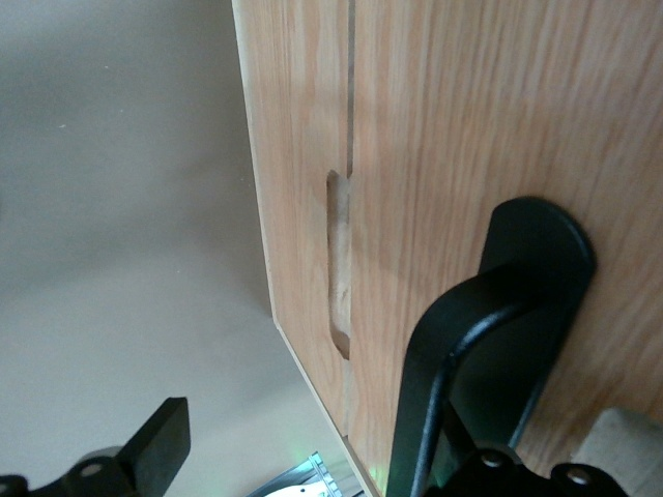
1. closest to cam between the top drawer at (456, 136) and the point at (391, 86)? Tell me briefly.
the top drawer at (456, 136)
2. Verify: the point at (338, 138) has smaller depth from the camera than the point at (429, 463). Yes or no?
no
3. i need the depth for the point at (405, 375)
Answer in centimetres. Answer in a sentence.
It's about 11 cm away.
4. Please report the distance between the lens and the point at (277, 294). Answer in centimetres. Tell me briefly.
Maybe 38 cm.
5. What's the depth to the point at (470, 342)? Answer in centimetres. Tell me briefly.
Roughly 10 cm.
6. Give the depth of the point at (455, 428) relative to the camera. Answer in centimetres. Tell me briefly.
Somewhere near 12 cm.
